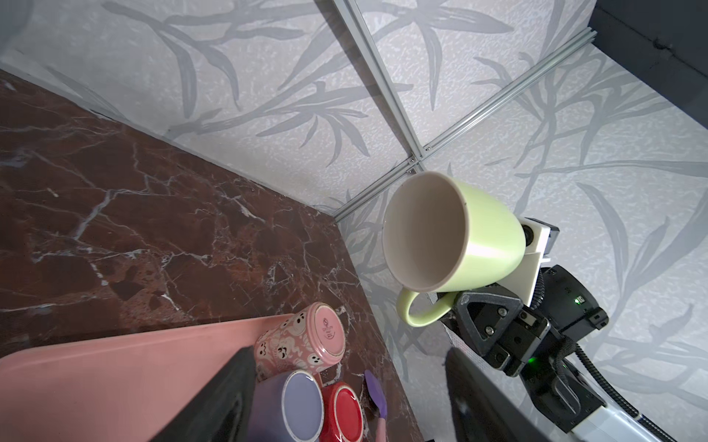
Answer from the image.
in the frame, does the green mug at (470, 229) sit left or right of the pink ghost-patterned cup at (306, 344)? -> right
Answer up or down. In the frame, which way is the green mug at (470, 229) from the pink ghost-patterned cup at (306, 344)? -> up
In comparison to the pink ghost-patterned cup at (306, 344), how is the green mug at (470, 229) placed relative to the camera: closer or farther? -> closer
